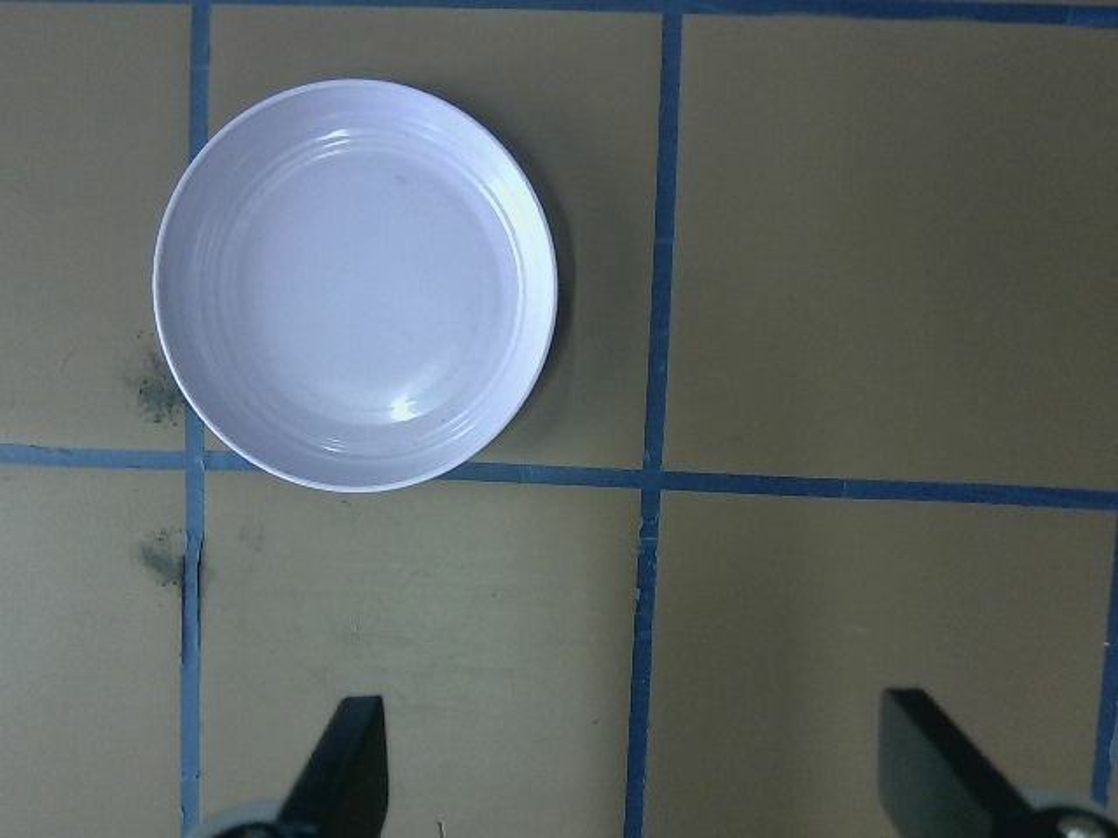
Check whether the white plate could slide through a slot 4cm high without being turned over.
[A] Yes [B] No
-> A
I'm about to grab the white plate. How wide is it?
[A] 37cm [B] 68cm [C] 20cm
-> C
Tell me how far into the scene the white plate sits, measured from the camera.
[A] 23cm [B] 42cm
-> B
